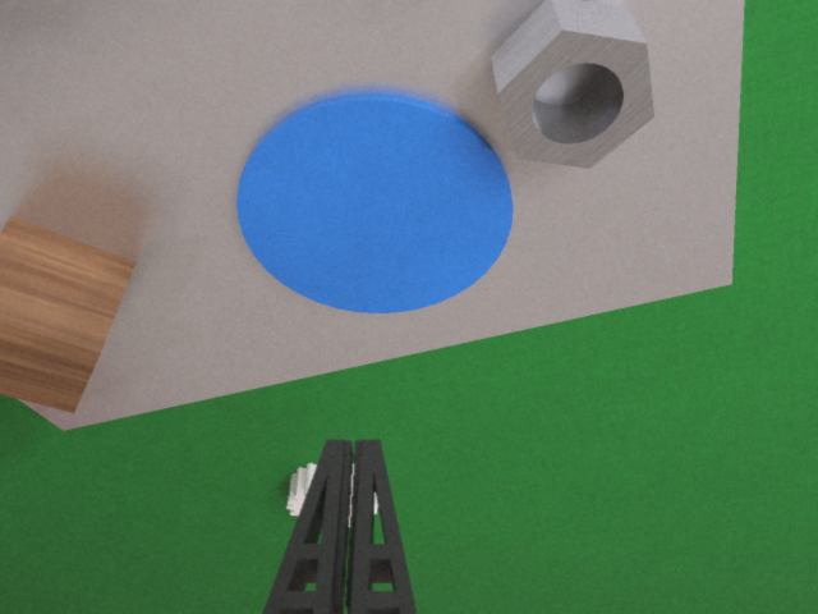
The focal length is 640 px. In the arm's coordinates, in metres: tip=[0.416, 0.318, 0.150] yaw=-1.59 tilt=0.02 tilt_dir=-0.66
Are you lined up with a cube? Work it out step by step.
Cube: at (54, 312)
Going straight down, the gripper lands at: (371, 116)
Error right in the image ≈ -0.108 m
Error up in the image ≈ -0.055 m
Image right, in the arm's axes = (cos(yaw), sin(yaw)) = (cos(-1.59), sin(-1.59)) = (-0.019, -1.000)
Image up, in the arm's axes = (-sin(yaw), cos(yaw)) = (1.000, -0.019)
Move = error right × image right + error up × image up = -0.108 × (-0.019, -1.000) + (-0.055) × (1.000, -0.019) = (-0.053, 0.109) m
New position = tip + move = (0.416, 0.318) + (-0.053, 0.109) = (0.363, 0.427) m
Length of the move = √((-0.053)² + 0.109²) = 0.121 m
Lined up (within 0.02 m)? 0.121 ≥ 0.02, so no
